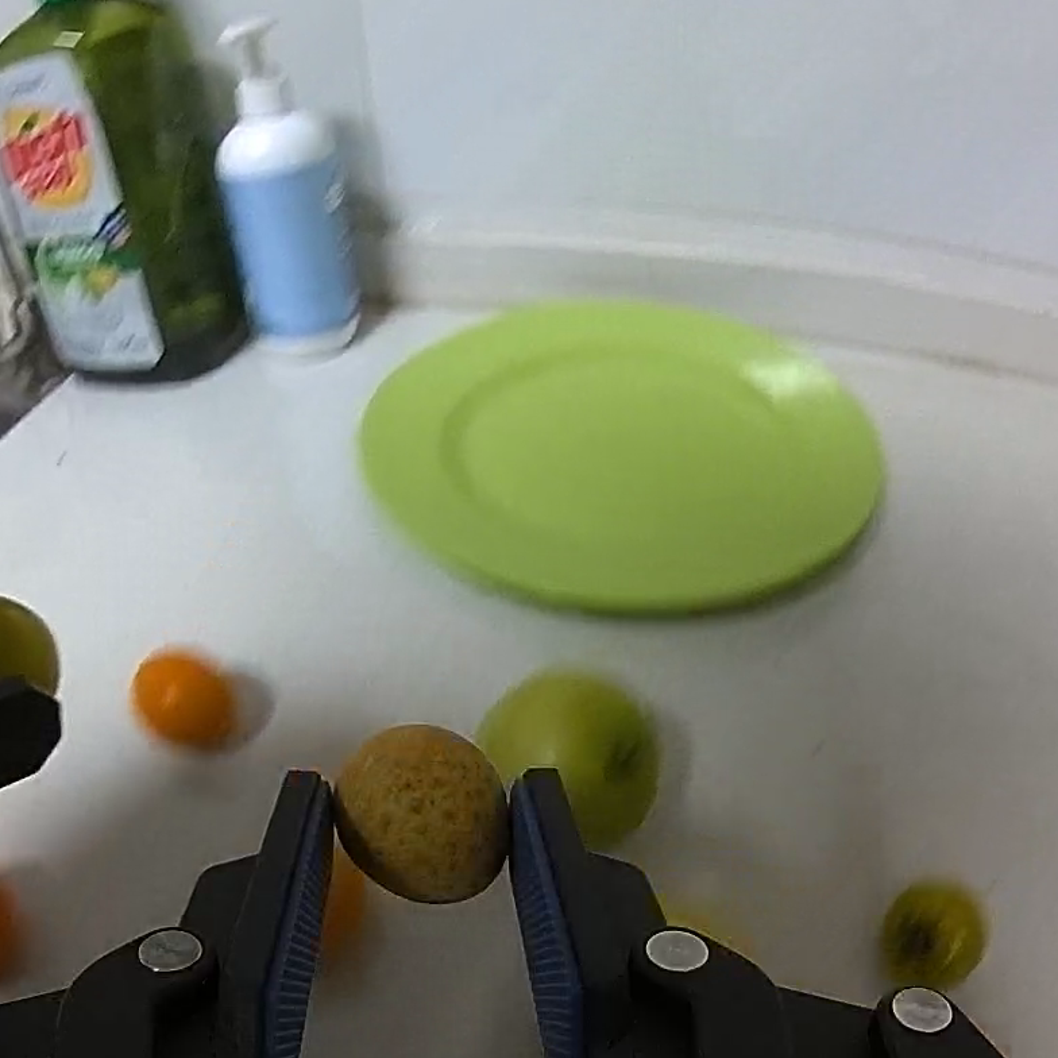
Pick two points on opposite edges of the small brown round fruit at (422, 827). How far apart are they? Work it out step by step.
Real size: about 2.6 cm
Opposite edges: (422, 725), (422, 900)
Size in pixels = 900 - 725 = 175 px
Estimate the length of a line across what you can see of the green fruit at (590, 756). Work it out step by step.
Real size: about 4.7 cm
Opposite edges: (509, 691), (650, 804)
Size in pixels = sqrt((650 - 509)^2 + (804 - 691)^2) = 181 px
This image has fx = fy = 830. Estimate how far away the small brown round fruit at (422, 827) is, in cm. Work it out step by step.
Depth = focal length * real size / size in pixels = 830 * 2.6 / 175 = 12.3 cm
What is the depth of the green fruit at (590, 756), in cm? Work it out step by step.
Depth = focal length * real size / size in pixels = 830 * 4.7 / 181 = 21.6 cm
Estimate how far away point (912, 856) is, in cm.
20.1
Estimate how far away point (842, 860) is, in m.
0.205
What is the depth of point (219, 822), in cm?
24.0
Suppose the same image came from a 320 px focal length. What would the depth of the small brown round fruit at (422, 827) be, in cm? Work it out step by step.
Depth = focal length * real size / size in pixels = 320 * 2.6 / 175 = 4.8 cm
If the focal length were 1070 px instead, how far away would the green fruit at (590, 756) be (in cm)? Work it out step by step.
Depth = focal length * real size / size in pixels = 1070 * 4.7 / 181 = 27.8 cm
